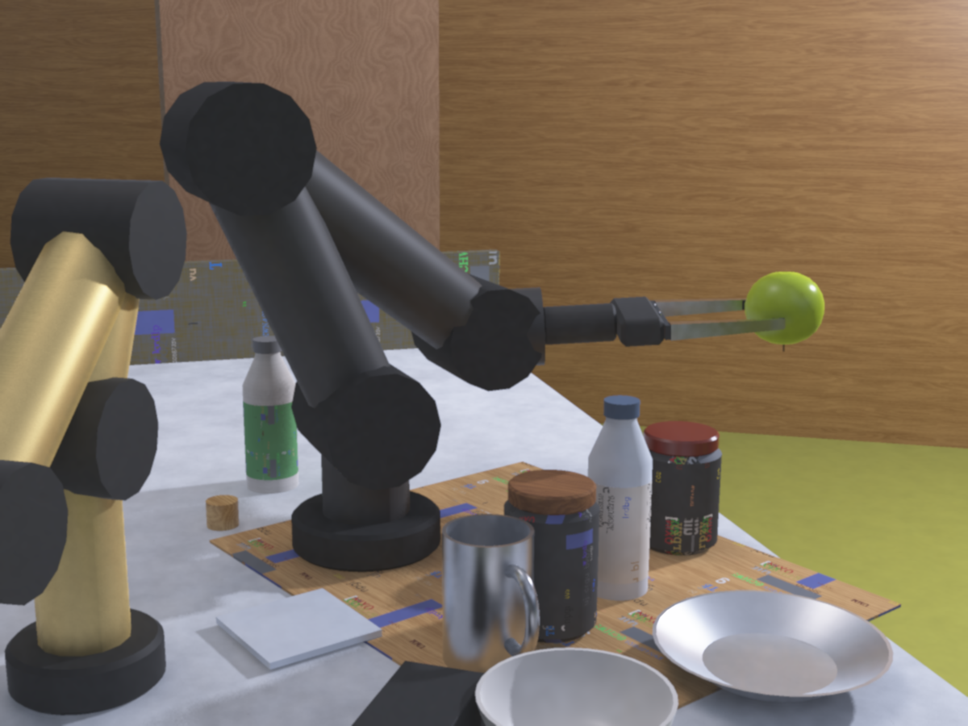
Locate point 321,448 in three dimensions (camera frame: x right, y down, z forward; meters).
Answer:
(-0.145, 0.076, 1.094)

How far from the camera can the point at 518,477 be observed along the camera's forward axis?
980mm

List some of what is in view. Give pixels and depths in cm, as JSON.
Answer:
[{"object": "bottle", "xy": [622, 500], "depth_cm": 102.1}, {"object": "jar", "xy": [683, 486], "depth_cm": 111.7}]

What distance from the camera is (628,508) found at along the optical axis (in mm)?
1023

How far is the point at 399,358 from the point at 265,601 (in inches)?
35.55

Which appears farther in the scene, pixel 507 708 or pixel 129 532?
pixel 129 532

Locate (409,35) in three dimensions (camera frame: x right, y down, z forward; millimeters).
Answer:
(-136, -596, 2234)

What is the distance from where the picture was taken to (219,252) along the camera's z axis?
2.227 m

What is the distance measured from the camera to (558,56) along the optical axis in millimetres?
3644

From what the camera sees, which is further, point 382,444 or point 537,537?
point 382,444

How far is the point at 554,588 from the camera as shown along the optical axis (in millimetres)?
947

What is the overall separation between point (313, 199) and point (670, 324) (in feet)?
1.310

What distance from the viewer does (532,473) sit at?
98.8 centimetres

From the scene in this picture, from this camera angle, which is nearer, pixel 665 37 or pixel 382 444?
pixel 382 444

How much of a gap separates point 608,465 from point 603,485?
1.8cm

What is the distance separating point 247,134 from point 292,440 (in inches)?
16.78

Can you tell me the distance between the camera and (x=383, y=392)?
1073mm

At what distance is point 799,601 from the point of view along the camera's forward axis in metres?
0.990
